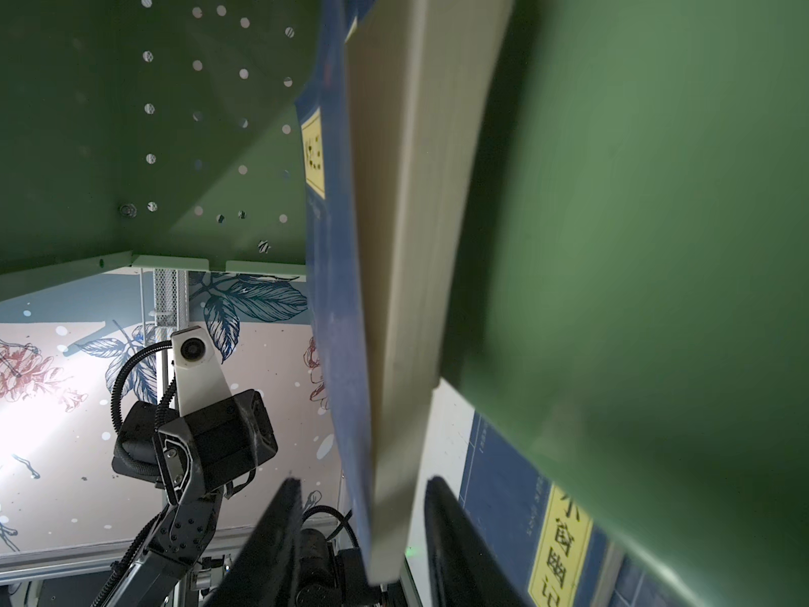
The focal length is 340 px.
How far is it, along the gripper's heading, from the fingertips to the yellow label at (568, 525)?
about 0.049m
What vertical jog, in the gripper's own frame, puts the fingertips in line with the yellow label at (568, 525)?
down: 0.096m
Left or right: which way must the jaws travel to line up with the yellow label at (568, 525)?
right
